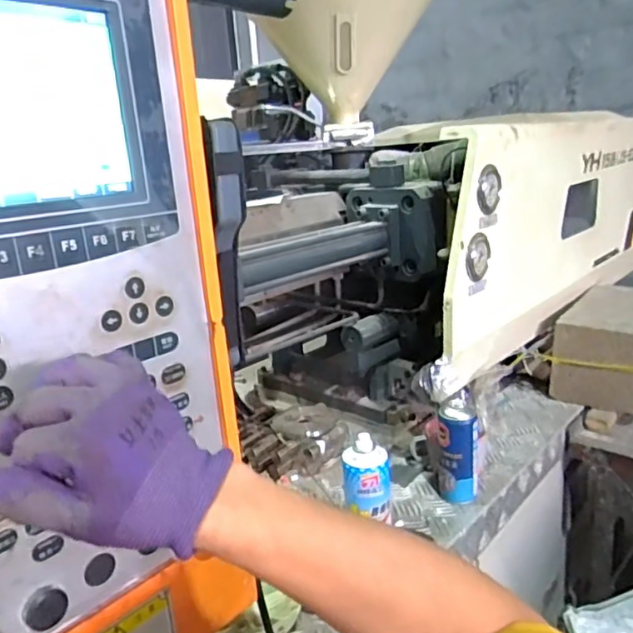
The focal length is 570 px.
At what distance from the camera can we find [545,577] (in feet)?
4.293

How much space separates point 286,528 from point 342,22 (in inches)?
39.94

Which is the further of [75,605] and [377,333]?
[377,333]

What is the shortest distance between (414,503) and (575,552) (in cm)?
54.0

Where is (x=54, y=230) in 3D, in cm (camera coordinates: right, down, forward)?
(-17.8, -5.9, 38.9)

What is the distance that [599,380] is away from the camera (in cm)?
122.9

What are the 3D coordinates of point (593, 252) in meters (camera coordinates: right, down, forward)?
(0.700, -0.161, 1.450)

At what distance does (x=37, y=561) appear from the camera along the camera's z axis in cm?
40.5

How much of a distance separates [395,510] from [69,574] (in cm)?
63.3

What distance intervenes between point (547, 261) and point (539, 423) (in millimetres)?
346

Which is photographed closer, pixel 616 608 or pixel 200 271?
pixel 200 271

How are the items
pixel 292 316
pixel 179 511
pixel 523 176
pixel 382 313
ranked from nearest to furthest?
pixel 179 511 < pixel 523 176 < pixel 382 313 < pixel 292 316

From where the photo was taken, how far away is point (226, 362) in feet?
1.645

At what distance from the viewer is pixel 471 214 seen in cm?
96.2

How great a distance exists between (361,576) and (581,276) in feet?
4.164

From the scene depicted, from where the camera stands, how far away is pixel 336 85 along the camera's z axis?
1.187 metres

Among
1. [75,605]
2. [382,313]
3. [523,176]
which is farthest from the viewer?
[382,313]

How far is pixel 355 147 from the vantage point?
1.224 metres

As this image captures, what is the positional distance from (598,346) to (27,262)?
1.138 m

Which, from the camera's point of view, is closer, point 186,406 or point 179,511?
point 179,511

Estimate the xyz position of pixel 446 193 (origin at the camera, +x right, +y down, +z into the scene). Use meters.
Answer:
(0.246, -0.231, 1.081)

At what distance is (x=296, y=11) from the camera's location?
110.9 cm

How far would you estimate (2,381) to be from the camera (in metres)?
0.376
